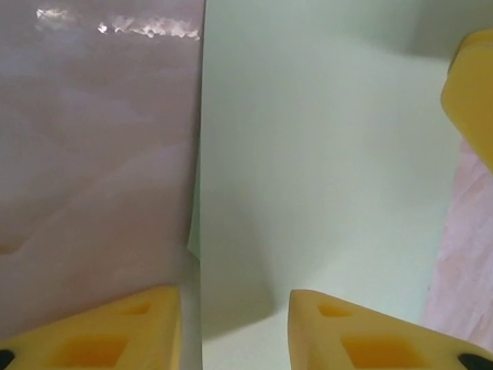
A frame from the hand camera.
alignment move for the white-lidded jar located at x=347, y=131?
no white-lidded jar in this image
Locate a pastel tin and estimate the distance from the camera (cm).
not in this picture
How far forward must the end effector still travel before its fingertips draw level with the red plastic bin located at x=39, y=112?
red plastic bin not visible
